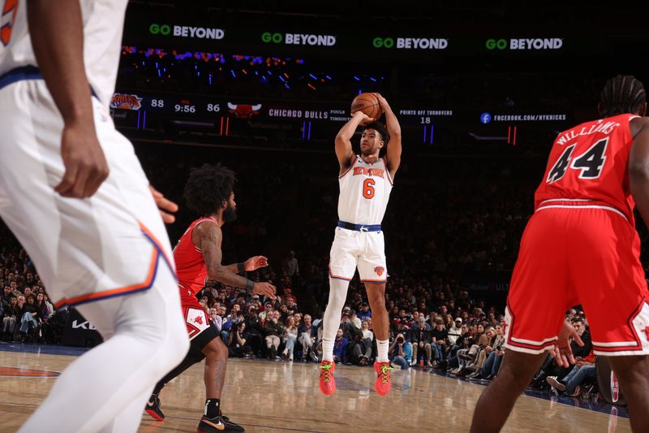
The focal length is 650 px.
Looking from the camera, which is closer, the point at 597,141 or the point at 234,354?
the point at 597,141

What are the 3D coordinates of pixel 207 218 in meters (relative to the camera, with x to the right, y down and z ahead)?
(-0.86, 0.01, 4.79)

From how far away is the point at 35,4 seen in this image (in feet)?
4.64

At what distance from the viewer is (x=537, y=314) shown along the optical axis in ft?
9.39

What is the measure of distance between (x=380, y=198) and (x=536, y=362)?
3.58 m

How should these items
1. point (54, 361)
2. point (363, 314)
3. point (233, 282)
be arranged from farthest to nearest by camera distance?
point (363, 314) > point (54, 361) > point (233, 282)

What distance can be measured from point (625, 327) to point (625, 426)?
382 centimetres

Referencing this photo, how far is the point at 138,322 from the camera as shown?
4.77 feet

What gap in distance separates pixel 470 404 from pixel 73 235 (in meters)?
6.34

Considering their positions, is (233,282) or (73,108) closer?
(73,108)

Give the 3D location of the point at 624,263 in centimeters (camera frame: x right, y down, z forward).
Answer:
(129, 20, 280)

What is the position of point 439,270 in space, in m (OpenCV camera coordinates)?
(3.54, 1.65, 20.08)

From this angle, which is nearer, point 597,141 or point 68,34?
point 68,34

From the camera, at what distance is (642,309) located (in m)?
2.77

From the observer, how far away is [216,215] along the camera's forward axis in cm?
484

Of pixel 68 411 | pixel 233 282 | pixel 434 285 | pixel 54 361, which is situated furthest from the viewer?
pixel 434 285

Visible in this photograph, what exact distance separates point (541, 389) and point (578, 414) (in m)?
2.98

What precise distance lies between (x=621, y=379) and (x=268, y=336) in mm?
10965

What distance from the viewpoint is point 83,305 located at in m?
1.49

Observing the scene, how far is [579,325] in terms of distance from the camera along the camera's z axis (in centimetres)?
966

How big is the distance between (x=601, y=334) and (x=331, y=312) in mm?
3564

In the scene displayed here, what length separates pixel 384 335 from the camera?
636 cm

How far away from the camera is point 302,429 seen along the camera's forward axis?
178 inches
